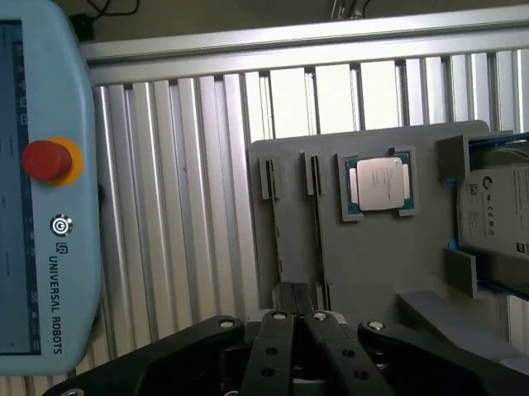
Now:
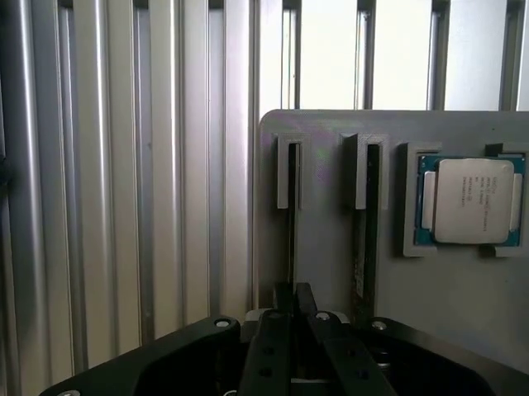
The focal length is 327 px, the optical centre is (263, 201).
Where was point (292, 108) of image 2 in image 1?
[270, 137]
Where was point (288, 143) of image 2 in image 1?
[265, 160]
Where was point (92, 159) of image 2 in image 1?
[150, 179]
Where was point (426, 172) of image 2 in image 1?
[350, 169]
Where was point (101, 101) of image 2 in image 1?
[153, 143]
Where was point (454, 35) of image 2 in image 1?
[364, 84]
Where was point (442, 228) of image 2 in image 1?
[363, 202]
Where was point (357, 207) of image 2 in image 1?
[309, 193]
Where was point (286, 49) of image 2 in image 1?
[262, 102]
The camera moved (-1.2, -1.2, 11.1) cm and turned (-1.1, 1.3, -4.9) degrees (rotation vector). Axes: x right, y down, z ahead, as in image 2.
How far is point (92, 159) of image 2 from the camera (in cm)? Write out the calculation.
Match in image 1: (150, 179)
Lens distortion: small
Corrected for the turn = (150, 179) rotated by (1.1, -1.3, 4.9) degrees = (144, 162)
Disparity in x = 144 - 92 = 52 px
Pixels from centre = 144 - 263 = -119 px
Depth = (focal length * move right - pixels from centre * move ahead) / disparity = (327 * (-1.2) - (-119) * 11.1) / 52 = (-392.4 - (-1320.9)) / 52 = 928.5 / 52 = 17.9 cm
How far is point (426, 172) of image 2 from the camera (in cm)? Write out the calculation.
Match in image 1: (350, 169)
Lens distortion: small
Corrected for the turn = (350, 169) rotated by (1.1, -1.3, 4.9) degrees = (345, 170)
Disparity in x = 345 - 426 = -81 px
Pixels from centre = 345 - 263 = 82 px
Depth = (focal length * move right - pixels from centre * move ahead) / disparity = (327 * (-1.2) - 82 * 11.1) / (-81) = (-392.4 - 910.2) / (-81) = -1302.6 / (-81) = 16.1 cm
